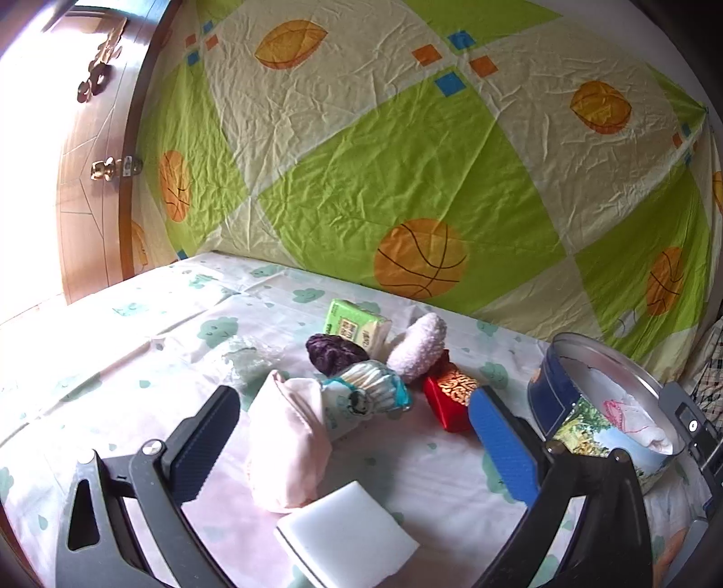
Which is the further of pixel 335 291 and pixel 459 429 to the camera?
pixel 335 291

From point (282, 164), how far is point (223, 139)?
0.156 m

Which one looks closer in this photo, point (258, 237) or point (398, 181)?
point (398, 181)

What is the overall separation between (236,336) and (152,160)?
590 mm

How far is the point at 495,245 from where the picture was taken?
385mm

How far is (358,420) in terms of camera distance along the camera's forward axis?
20.1 centimetres

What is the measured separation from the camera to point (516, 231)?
0.364m

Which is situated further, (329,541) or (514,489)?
(329,541)

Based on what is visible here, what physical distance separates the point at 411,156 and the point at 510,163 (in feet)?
0.504

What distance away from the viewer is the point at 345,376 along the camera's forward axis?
0.728 feet

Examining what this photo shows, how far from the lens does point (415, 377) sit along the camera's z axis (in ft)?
0.861

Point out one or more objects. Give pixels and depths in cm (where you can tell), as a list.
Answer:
- bed sheet [136,344]: 23.6 cm
- pink fabric pouch [287,448]: 14.8 cm
- clear plastic bag [246,360]

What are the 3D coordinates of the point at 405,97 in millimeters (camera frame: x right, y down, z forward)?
(79, -323, 324)

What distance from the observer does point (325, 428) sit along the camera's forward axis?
17.0 centimetres

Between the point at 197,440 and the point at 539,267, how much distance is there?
488 mm

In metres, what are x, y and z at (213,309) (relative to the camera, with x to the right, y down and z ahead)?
(-0.189, 0.000, 0.339)

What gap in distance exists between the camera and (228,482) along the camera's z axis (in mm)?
144

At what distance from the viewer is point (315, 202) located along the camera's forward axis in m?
0.434
